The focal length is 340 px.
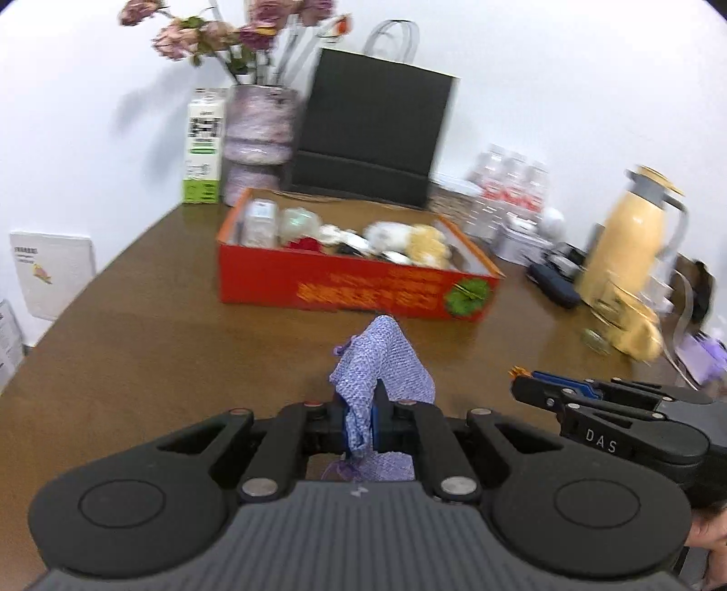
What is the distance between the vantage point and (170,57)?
0.348 meters

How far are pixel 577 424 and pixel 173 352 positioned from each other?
30.9 centimetres

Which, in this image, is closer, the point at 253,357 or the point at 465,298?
the point at 253,357

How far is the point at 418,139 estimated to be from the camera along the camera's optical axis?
0.547m

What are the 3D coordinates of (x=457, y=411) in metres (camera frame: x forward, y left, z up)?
(0.283, -0.086, -0.095)

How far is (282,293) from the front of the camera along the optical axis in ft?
1.149

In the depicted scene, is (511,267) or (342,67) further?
(511,267)

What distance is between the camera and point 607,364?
403 mm

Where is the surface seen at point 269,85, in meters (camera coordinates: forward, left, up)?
(0.476, 0.155, 0.372)

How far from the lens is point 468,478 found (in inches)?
2.40

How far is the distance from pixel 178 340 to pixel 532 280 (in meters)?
0.601

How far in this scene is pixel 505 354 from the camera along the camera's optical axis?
0.374 meters

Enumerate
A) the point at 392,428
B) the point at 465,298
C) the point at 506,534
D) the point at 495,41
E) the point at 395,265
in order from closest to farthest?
the point at 506,534 < the point at 392,428 < the point at 395,265 < the point at 465,298 < the point at 495,41

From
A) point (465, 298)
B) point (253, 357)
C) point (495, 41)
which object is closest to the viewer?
point (253, 357)

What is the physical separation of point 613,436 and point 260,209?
43.7 cm

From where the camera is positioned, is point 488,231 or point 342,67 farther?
point 488,231

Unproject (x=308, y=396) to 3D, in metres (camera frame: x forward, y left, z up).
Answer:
(0.268, 0.043, -0.075)

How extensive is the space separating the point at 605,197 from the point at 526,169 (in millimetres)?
296

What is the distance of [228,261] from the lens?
31.7 cm

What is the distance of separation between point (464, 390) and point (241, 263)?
0.822 feet

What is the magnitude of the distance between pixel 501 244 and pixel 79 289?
1.161m

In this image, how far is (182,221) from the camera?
0.509 meters

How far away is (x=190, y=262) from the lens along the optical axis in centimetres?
40.6
